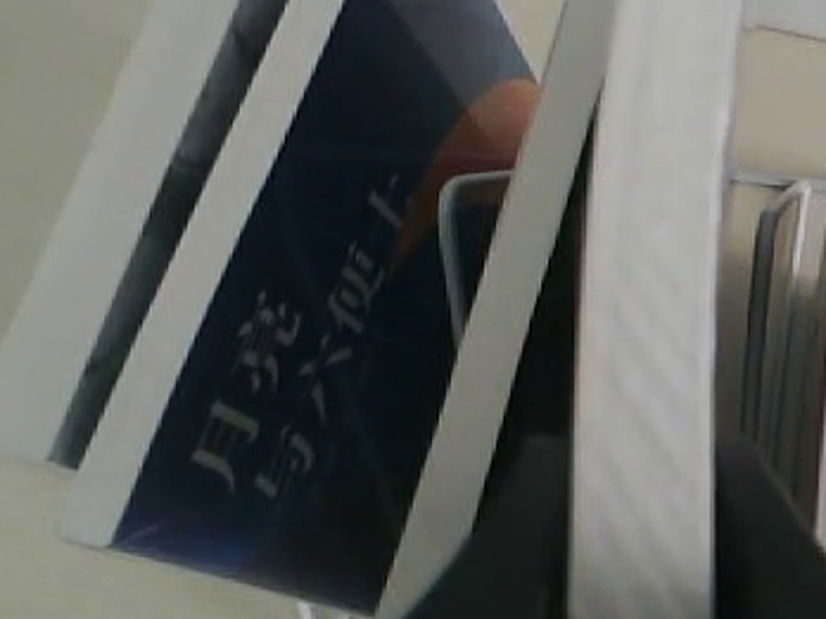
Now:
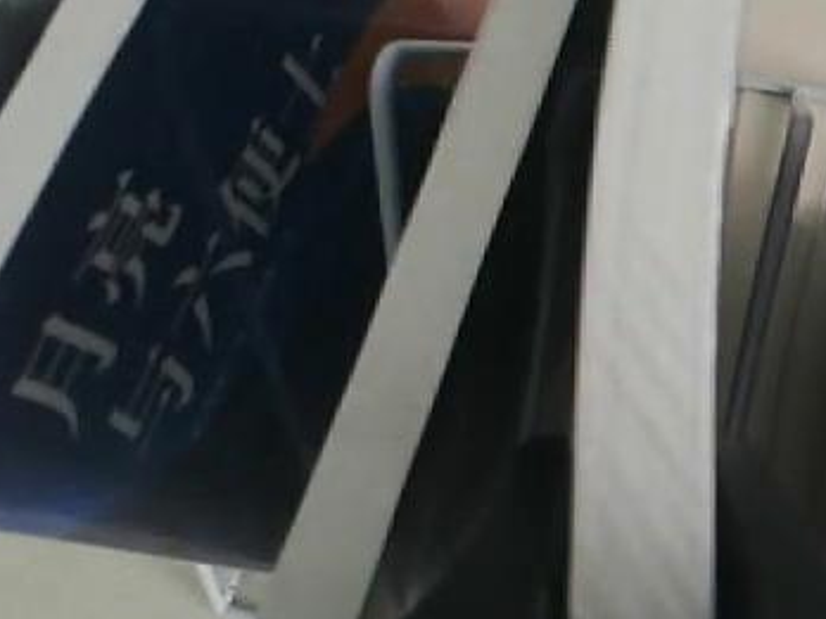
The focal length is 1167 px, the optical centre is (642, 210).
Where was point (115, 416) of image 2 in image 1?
[259, 480]
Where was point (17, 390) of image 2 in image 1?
[194, 457]
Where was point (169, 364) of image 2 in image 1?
[296, 438]
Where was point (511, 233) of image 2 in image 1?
[549, 315]
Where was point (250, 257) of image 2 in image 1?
[351, 352]
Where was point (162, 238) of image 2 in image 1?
[288, 340]
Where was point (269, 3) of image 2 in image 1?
[357, 155]
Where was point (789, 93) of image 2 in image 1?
[784, 184]
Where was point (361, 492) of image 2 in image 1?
[452, 507]
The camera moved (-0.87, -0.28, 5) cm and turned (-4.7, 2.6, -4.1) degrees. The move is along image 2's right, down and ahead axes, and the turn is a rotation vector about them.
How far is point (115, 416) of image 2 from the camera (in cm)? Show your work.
Match in image 1: (259, 480)
Lens distortion: small
Corrected for the turn = (259, 480) rotated by (4.7, -2.6, 4.1) degrees = (190, 355)
Shift in x = 190 - 115 = 75 px
Pixels from centre = 190 - 642 = -452 px
Depth = (focal length * move right - pixels from centre * move ahead) / shift = (1167 * (-0.87) - (-452) * 5) / 75 = (-1015.29 - (-2260)) / 75 = 1244.71 / 75 = 16.6 cm
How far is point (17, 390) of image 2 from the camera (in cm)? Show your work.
Match in image 1: (194, 457)
Lens distortion: small
Corrected for the turn = (194, 457) rotated by (4.7, -2.6, 4.1) degrees = (125, 328)
Shift in x = 125 - 17 = 108 px
Pixels from centre = 125 - 642 = -517 px
Depth = (focal length * move right - pixels from centre * move ahead) / shift = (1167 * (-0.87) - (-517) * 5) / 108 = (-1015.29 - (-2585)) / 108 = 1569.71 / 108 = 14.5 cm
